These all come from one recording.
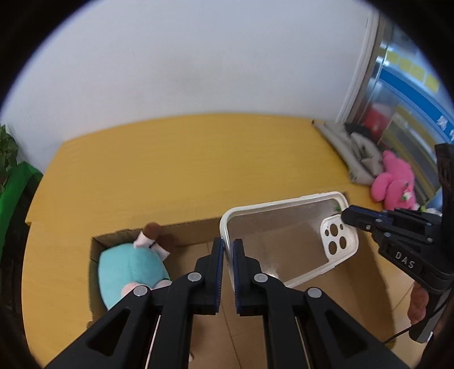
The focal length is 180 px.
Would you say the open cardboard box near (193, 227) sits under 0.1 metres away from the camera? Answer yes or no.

No

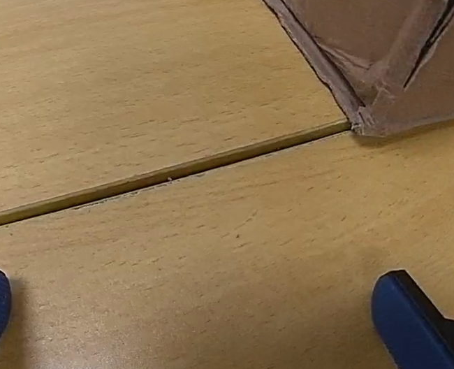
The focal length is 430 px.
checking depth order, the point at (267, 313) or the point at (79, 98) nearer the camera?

The point at (267, 313)

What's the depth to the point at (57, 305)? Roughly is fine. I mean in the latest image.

Approx. 0.13 metres

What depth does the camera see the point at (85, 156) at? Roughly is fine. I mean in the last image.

Approx. 0.16 metres

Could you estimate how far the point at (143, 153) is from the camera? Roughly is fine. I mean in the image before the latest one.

Approx. 0.41 metres

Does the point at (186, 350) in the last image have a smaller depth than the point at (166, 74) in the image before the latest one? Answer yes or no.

Yes

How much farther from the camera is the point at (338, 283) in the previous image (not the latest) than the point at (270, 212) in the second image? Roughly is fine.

0.08 metres

